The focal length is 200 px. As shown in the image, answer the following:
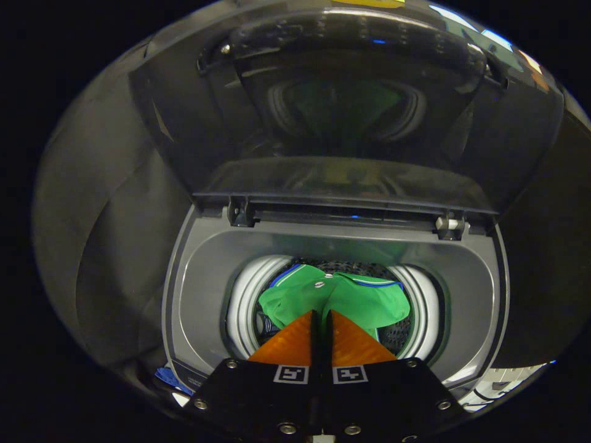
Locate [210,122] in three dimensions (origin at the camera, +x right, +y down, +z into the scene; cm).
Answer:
(-7.2, -9.2, 13.5)

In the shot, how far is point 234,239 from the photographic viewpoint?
21.7cm

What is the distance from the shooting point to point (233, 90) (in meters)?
0.109

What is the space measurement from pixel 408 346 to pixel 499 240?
0.596 ft

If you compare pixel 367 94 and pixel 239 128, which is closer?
pixel 367 94

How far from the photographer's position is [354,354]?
7.8 cm

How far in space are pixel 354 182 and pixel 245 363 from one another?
6.65 inches

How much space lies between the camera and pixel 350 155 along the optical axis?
146mm

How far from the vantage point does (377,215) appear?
19.6cm

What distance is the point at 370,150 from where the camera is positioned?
0.137m

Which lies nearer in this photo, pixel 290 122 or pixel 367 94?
pixel 367 94

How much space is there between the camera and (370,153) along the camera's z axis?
13.9cm

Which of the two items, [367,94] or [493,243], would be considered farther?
[493,243]

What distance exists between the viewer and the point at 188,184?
206 millimetres

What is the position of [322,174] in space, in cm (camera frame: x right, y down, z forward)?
(2.2, -4.7, 16.8)

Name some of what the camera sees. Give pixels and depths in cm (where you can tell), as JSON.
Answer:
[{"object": "washing machine", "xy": [199, 283], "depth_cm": 20.6}, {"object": "green garment", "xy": [359, 298]}, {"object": "hinge", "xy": [450, 225], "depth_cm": 15.9}]

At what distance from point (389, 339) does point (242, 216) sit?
233 mm

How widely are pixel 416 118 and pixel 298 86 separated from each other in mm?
84
